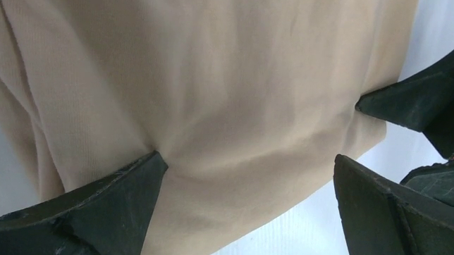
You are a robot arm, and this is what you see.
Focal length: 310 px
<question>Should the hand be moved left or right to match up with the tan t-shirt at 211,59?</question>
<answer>Left.</answer>
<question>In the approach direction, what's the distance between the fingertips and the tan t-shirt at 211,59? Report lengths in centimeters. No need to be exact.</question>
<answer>4 cm.</answer>
